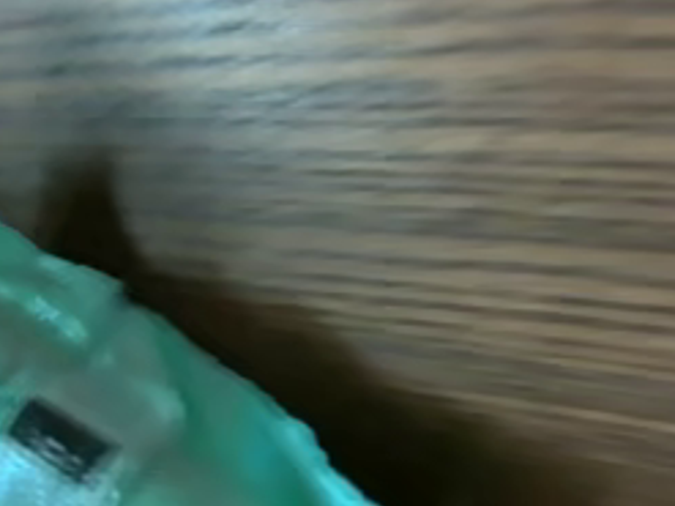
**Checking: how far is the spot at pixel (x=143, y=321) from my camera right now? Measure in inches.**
I'd estimate 3.8 in.

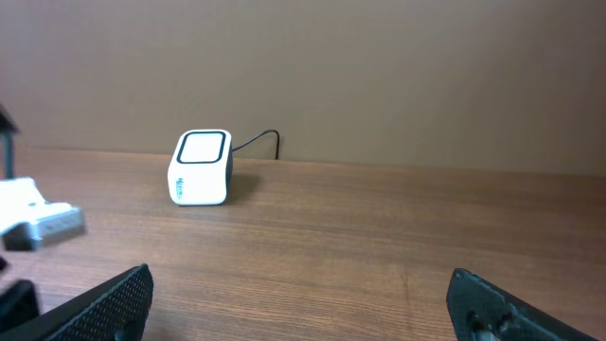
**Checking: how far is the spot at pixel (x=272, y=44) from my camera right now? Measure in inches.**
I'd estimate 21.7 in.

